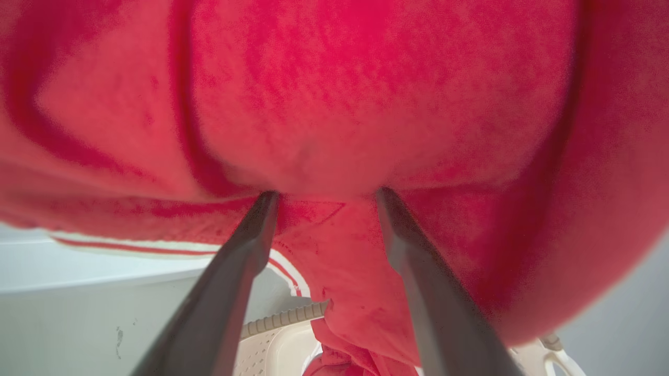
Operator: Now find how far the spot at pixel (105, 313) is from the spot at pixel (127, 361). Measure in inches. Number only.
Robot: 2.7
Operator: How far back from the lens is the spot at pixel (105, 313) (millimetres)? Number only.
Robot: 331
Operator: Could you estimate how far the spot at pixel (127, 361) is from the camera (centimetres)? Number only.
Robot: 32.0
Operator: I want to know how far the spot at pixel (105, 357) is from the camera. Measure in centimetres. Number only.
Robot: 32.3
